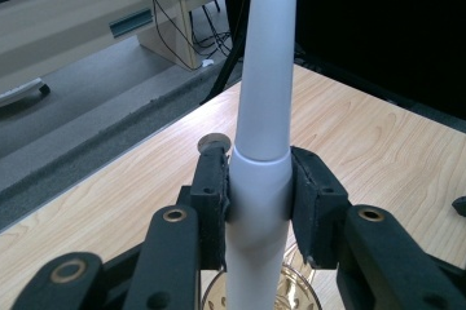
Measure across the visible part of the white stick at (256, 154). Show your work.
True span ≈ 1.8 cm
Edge pixels: (233, 153), (288, 156)
Apparent span = √((288 - 233)² + (156 - 153)²) = 55 px
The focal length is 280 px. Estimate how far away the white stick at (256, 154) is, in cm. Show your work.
Distance = focal length · true span / apparent span = 280 · 1.8 / 55 = 9.2 cm
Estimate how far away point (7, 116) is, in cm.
148.0
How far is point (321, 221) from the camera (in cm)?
7.7
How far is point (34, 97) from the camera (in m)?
1.578
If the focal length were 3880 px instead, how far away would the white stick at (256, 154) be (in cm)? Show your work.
Distance = focal length · true span / apparent span = 3880 · 1.8 / 55 = 127.0 cm
